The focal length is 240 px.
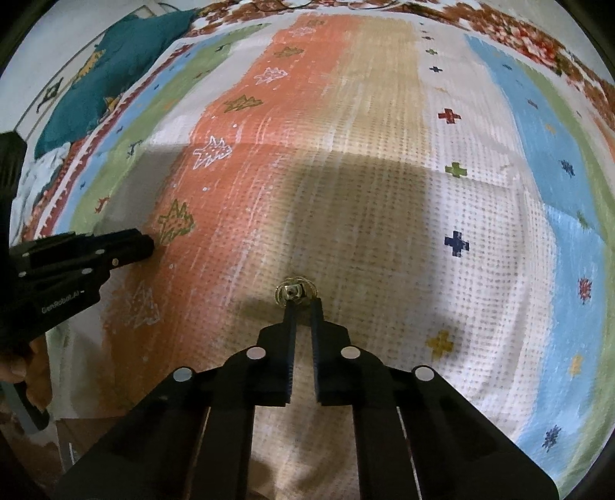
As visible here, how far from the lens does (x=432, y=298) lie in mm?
110

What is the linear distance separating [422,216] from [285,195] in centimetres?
8.5

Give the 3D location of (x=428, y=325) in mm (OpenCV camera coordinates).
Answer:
(63, 37, 106)

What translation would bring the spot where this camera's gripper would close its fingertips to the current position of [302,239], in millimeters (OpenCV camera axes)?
(-3, -44, 6)

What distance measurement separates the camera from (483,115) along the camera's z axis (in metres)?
0.145

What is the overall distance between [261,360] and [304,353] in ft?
0.150

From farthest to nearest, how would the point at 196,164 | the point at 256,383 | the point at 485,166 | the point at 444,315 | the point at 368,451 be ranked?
the point at 196,164
the point at 485,166
the point at 444,315
the point at 256,383
the point at 368,451

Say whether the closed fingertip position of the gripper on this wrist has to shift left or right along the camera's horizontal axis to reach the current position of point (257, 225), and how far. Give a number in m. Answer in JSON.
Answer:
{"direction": "left", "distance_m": 0.031}

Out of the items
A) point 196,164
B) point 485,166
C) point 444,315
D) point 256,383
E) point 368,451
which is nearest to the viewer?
point 368,451

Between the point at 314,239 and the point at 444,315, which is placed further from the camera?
the point at 314,239

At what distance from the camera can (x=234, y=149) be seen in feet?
0.570

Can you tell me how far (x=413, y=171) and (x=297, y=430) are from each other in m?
0.168

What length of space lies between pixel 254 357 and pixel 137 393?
131mm

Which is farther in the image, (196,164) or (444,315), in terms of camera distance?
(196,164)

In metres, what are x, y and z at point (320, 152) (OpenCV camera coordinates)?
(0.010, -0.070, 0.156)

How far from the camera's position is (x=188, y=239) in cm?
15.1

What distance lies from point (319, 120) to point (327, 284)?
129 millimetres

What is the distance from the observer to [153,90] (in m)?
0.290

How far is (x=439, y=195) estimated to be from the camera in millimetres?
127

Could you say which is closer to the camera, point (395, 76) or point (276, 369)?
point (276, 369)

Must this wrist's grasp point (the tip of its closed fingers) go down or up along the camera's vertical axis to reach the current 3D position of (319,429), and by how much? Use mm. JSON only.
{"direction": "down", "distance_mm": 55}

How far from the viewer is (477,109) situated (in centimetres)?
14.8

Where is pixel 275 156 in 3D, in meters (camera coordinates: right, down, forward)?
(-0.022, -0.070, 0.162)

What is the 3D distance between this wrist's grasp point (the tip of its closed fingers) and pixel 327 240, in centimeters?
4.5

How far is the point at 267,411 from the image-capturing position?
10.4 cm

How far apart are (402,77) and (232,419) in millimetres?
284

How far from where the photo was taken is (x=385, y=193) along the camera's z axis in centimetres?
13.5
